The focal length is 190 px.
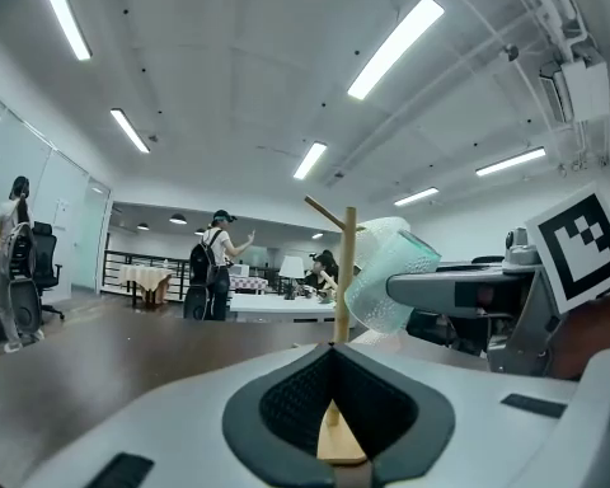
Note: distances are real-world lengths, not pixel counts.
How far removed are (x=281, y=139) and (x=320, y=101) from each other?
1.25 meters

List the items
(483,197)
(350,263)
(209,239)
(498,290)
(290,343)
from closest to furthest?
(498,290) < (350,263) < (290,343) < (209,239) < (483,197)

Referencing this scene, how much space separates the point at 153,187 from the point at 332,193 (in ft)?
15.03

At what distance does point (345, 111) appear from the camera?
278.1cm

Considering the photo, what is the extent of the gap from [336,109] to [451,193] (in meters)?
3.68

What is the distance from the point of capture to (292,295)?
1.56 metres

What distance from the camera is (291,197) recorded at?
4.94m

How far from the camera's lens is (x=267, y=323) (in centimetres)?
81.4

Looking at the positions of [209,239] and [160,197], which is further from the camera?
[160,197]

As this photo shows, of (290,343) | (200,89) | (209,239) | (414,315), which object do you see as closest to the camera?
(290,343)

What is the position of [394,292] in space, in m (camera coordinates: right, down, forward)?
(0.077, 0.042, 0.152)

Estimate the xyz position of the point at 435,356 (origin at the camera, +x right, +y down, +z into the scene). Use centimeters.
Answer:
(40.1, 35.4, 46.4)

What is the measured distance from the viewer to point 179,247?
5.33 metres

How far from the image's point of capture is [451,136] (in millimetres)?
2555

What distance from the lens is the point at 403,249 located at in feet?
0.55

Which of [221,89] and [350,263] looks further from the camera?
[221,89]

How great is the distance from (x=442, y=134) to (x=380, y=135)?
111.6 cm

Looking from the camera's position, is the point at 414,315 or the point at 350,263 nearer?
the point at 350,263

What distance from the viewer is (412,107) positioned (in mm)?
2272

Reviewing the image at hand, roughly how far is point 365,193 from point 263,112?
3.58m

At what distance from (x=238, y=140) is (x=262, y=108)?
1.07m

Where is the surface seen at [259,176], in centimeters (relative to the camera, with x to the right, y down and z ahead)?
(-115.4, -171.7, 471.4)

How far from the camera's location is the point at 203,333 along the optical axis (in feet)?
1.98
